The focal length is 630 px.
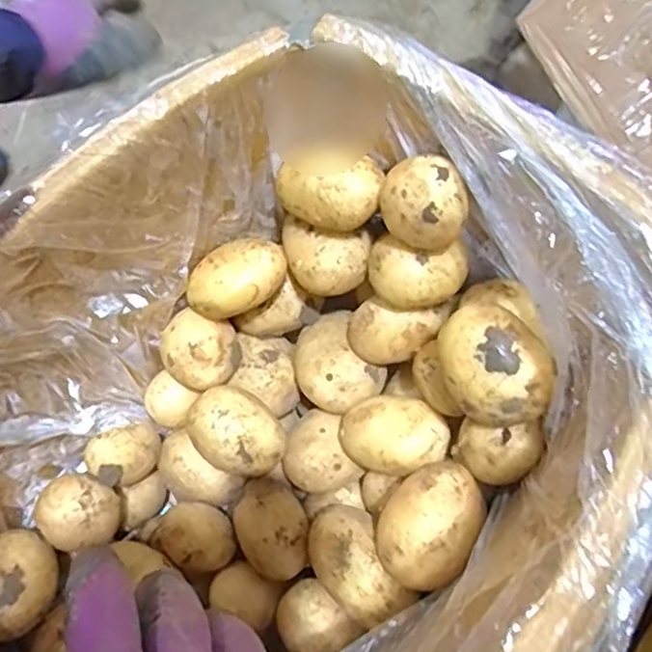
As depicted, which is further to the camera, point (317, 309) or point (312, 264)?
point (317, 309)

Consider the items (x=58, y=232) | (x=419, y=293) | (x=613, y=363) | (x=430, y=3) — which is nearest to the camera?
(x=613, y=363)

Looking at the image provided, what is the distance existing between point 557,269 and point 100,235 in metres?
0.29

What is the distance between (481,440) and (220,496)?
247mm

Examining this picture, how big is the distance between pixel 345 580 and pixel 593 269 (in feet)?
1.00

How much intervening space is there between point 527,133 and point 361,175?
0.427 ft

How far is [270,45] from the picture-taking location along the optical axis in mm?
429

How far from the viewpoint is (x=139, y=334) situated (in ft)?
1.78

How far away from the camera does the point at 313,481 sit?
55.1cm

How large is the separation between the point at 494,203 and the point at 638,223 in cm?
9.0

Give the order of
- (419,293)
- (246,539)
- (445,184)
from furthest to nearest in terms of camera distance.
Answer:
(246,539) > (419,293) > (445,184)

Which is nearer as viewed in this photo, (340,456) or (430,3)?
(340,456)

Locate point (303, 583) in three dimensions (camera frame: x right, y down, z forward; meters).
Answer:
(-0.020, 0.222, 0.545)

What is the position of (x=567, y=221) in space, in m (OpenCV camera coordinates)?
(0.136, -0.059, 0.354)

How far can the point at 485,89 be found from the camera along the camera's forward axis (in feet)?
1.31

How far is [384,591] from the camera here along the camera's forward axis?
0.50 metres

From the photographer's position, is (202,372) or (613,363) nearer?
(613,363)

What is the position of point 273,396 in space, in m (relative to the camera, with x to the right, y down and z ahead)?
(-0.049, 0.066, 0.590)

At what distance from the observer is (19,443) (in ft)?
1.61

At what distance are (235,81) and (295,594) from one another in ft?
1.35

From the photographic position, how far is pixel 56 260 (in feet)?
1.34

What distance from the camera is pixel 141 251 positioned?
462 millimetres

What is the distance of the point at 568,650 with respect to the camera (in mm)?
283
